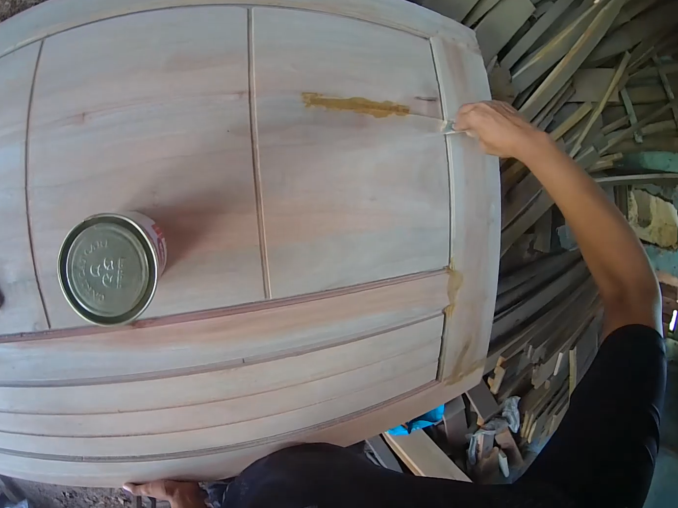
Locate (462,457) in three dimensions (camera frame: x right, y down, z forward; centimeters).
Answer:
(84.3, 129.9, 150.9)

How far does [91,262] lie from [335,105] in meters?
0.375

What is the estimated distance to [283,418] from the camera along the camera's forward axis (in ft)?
1.477

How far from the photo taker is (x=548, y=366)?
4.921 feet

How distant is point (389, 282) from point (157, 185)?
0.376m

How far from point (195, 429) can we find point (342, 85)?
0.590 m

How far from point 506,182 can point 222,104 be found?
1.470 meters

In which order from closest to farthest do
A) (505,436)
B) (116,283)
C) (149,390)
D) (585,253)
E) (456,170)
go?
(116,283), (585,253), (149,390), (456,170), (505,436)

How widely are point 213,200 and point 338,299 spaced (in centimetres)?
23.2

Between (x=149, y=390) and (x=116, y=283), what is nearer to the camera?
(x=116, y=283)

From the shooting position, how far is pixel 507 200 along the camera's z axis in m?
1.441

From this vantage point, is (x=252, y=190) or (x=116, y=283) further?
(x=252, y=190)

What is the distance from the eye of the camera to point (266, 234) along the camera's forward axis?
39.4cm

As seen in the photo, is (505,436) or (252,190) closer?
(252,190)

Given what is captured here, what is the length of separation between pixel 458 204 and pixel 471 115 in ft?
0.628

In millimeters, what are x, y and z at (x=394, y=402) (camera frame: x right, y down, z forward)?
(118, 299, 552)

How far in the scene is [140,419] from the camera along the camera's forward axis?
0.343m

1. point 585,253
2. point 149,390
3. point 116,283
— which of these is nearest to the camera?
point 116,283

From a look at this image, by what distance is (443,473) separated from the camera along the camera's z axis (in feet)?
4.559

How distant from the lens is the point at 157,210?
322 mm

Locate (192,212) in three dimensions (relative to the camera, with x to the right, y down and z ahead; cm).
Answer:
(-18.3, -5.4, 34.4)

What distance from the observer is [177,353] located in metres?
0.359

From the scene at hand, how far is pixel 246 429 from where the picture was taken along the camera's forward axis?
1.394ft
